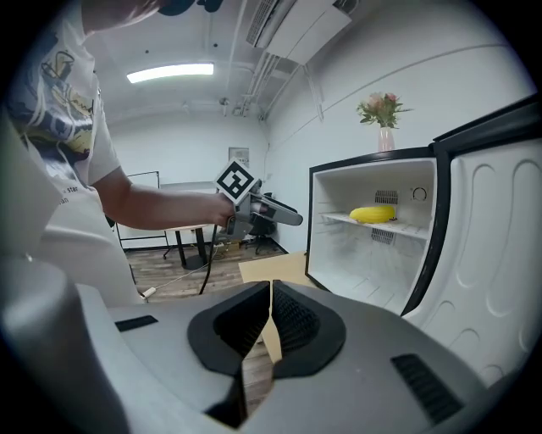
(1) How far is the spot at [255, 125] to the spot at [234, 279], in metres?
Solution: Around 3.193 m.
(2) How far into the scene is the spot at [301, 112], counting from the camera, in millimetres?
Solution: Maybe 1565 mm.
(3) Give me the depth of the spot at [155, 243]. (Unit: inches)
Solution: Somewhere near 89.3 in.
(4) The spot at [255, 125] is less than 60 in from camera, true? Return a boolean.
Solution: false
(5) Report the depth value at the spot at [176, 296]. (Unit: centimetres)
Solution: Depth: 120.1 cm.
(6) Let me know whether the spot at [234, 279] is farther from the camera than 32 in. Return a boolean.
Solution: true
